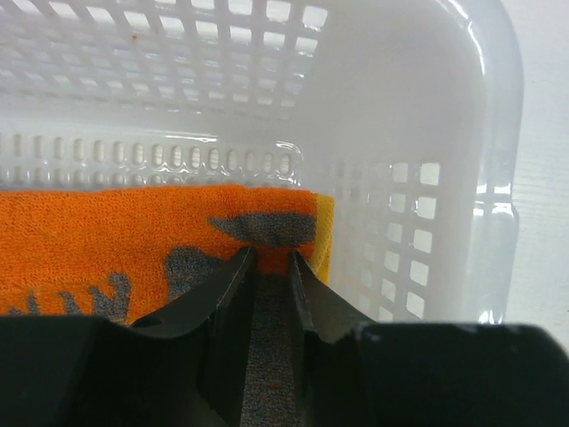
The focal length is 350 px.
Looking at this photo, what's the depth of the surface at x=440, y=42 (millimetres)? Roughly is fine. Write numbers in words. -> Ninety-two millimetres
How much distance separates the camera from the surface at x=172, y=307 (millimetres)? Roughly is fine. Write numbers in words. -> Eighty-four millimetres
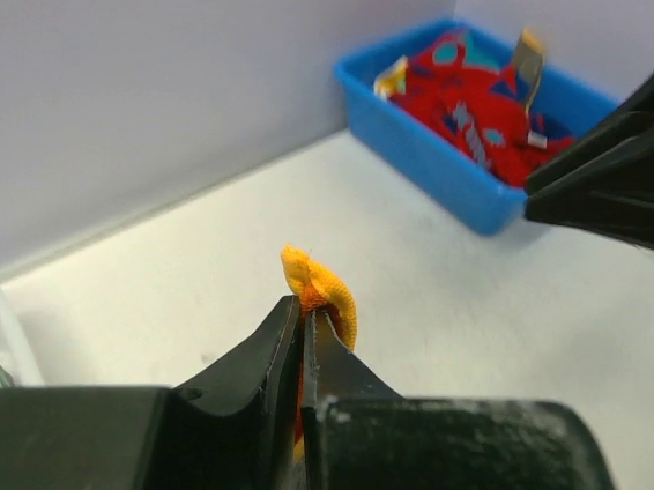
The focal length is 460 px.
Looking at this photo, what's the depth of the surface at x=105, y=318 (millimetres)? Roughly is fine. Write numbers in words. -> Five hundred eighty-three millimetres
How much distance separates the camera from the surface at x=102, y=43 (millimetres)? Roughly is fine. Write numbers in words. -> Five hundred thirty millimetres
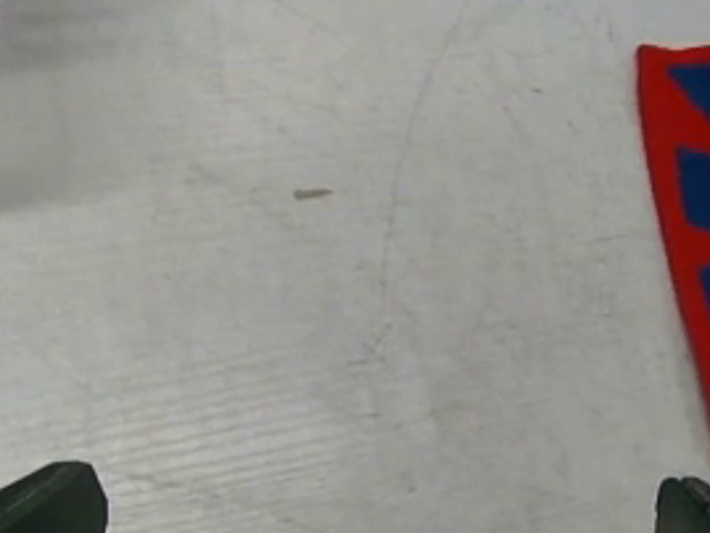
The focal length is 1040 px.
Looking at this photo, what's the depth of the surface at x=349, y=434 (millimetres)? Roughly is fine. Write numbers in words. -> Three hundred twenty-eight millimetres
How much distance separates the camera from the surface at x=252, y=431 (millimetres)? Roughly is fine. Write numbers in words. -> Three hundred twenty-five millimetres
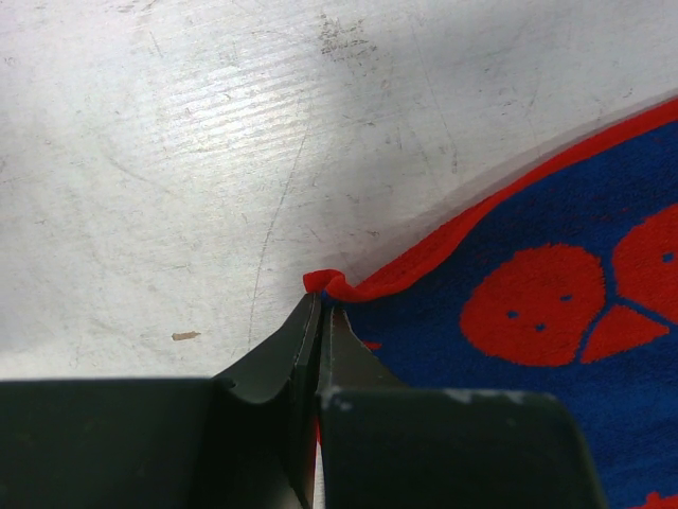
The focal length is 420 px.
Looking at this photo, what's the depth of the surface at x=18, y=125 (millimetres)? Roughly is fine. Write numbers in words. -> One hundred forty-eight millimetres
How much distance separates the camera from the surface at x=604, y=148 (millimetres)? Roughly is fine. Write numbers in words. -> One hundred forty-two millimetres
